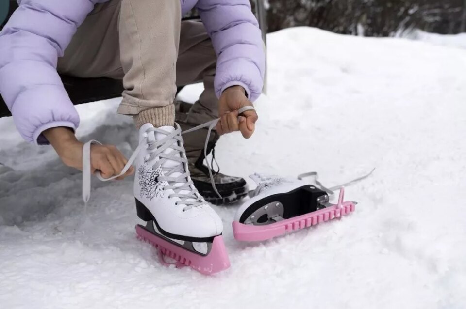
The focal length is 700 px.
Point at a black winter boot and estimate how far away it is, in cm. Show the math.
Location: (202, 172)
Edge pixels: (177, 106), (231, 202)
Span in the image = √((231 - 177)² + (202 - 106)²) = 110 px
True span ≈ 26.7 cm
Distance from the camera = focal length × true span / span in the image = 700 × 26.7 / 110 = 169.9 cm
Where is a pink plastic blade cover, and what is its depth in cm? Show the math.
Location: (291, 222)
Edge pixels: (234, 237), (355, 206)
Span in the image = √((355 - 234)² + (237 - 206)²) = 125 px
True span ≈ 24.6 cm
Distance from the camera = focal length × true span / span in the image = 700 × 24.6 / 125 = 137.8 cm
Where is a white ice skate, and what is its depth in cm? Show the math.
Location: (170, 199)
Edge pixels: (139, 131), (212, 273)
Span in the image = √((212 - 139)² + (273 - 131)²) = 160 px
True span ≈ 30.6 cm
Distance from the camera = focal length × true span / span in the image = 700 × 30.6 / 160 = 133.9 cm
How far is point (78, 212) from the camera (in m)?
1.597
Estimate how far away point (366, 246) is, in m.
1.350
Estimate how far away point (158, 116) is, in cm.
134.1
